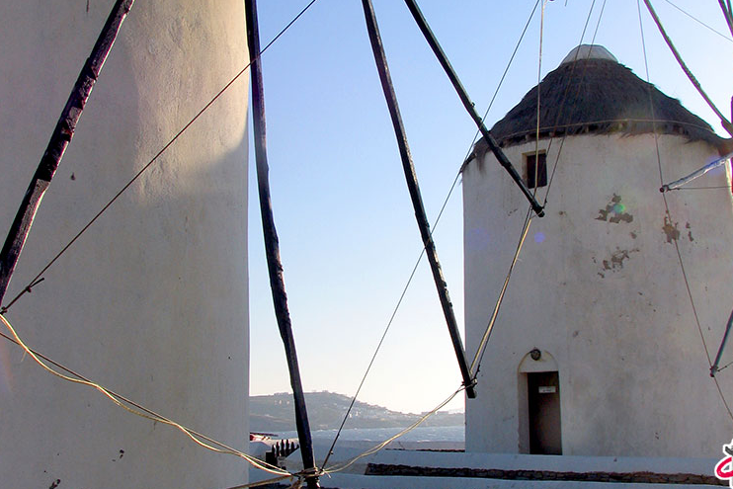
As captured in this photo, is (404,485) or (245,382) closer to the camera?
(245,382)

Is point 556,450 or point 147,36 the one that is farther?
point 556,450

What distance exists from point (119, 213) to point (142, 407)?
878 mm

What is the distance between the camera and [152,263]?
14.0 feet

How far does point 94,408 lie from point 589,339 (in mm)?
9116

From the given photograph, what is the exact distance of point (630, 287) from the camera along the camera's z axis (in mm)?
11923

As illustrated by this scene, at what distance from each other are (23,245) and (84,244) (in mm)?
655

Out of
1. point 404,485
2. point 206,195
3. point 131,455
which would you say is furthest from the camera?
point 404,485

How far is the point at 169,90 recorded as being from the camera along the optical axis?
14.8 ft

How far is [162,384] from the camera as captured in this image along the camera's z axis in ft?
14.1

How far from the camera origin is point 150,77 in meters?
4.35

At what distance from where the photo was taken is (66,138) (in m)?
3.06

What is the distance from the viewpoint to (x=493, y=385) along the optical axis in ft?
41.3

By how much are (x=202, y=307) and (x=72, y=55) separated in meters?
1.56

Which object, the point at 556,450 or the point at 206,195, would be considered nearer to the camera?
the point at 206,195

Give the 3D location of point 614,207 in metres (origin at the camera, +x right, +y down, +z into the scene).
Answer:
(3.48, -0.51, 12.30)

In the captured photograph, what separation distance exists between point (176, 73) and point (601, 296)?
864 centimetres

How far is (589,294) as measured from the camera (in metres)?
12.0

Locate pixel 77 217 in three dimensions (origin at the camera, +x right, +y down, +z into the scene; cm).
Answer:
(-120, -11, 373)

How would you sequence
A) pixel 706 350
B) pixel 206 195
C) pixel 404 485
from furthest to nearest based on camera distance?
pixel 706 350 → pixel 404 485 → pixel 206 195

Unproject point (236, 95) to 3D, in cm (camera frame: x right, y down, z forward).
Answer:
(-80, -92, 549)

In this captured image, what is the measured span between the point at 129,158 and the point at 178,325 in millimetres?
889

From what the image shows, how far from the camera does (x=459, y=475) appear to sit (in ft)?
33.2
